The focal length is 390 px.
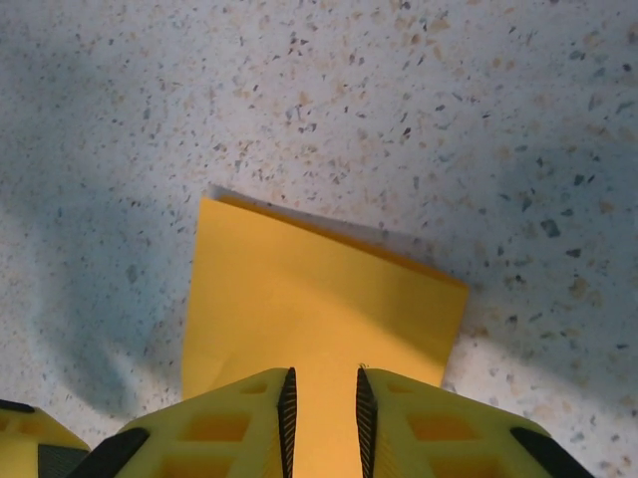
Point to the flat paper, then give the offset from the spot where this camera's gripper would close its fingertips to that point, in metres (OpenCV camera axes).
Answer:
(319,299), offset (-0.002, -0.016, 0.034)

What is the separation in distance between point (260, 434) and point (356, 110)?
0.09 metres

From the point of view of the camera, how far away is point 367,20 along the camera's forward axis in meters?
0.11

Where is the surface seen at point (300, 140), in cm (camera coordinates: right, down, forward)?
(-0.6, -3.3, 12.7)

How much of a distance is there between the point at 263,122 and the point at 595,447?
5.20 inches

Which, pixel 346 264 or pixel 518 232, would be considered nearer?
pixel 518 232

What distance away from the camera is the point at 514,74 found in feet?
0.31

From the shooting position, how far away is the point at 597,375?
3.67 inches

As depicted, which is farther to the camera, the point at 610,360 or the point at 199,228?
the point at 199,228

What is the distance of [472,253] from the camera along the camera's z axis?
0.343 feet

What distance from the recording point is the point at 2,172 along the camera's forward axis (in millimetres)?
231

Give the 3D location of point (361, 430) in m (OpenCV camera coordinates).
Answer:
(0.009, 0.043, 0.088)

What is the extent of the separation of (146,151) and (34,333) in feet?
0.50

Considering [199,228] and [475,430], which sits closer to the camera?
[475,430]

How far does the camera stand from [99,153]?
18.2 centimetres

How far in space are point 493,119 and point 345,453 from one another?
0.371ft

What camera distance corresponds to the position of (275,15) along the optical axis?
12.6 centimetres

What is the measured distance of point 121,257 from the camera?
182 millimetres
